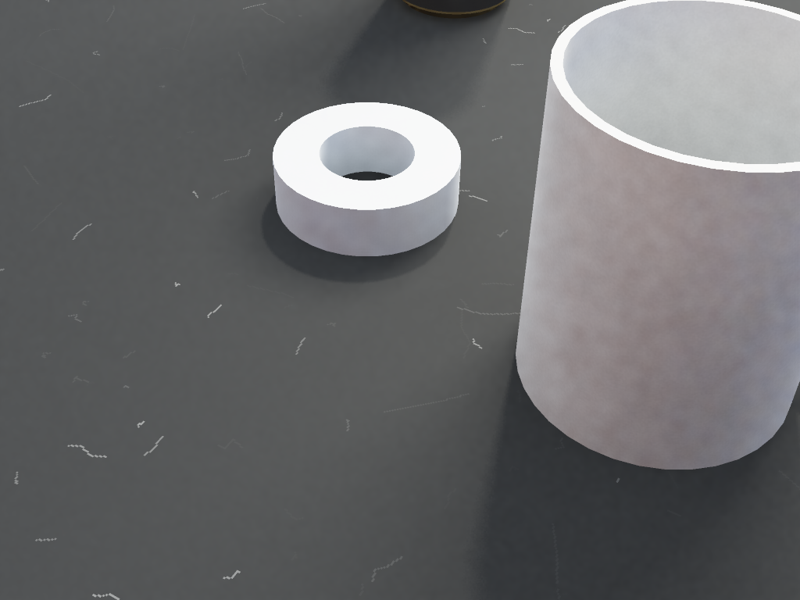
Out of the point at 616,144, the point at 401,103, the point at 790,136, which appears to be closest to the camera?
the point at 616,144

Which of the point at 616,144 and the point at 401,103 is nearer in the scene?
the point at 616,144

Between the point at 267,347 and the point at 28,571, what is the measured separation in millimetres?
93

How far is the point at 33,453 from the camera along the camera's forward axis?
0.294 meters

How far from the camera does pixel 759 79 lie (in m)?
0.294

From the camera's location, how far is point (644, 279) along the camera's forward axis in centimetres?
25.4

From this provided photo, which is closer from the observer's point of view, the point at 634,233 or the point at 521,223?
the point at 634,233

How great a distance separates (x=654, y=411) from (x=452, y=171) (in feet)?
0.384

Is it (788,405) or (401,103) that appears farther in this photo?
(401,103)

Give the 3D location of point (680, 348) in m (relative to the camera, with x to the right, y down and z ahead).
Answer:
(0.067, 0.012, 0.264)

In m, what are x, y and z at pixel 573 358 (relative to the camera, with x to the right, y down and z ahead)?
(0.045, 0.015, 0.284)

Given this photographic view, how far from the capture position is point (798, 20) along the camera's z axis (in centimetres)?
27.8

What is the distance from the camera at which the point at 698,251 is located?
0.800 ft

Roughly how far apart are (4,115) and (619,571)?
0.285 meters

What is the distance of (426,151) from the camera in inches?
14.51

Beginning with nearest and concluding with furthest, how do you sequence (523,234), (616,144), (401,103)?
1. (616,144)
2. (523,234)
3. (401,103)

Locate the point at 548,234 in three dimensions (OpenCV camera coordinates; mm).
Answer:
(37, -16, 274)

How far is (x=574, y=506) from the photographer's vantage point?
28.3 cm

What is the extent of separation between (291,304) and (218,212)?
5.4 centimetres

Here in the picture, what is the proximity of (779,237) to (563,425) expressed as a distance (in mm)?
85

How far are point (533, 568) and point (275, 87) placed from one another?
0.775 feet

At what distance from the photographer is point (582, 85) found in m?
0.289

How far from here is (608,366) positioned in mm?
276
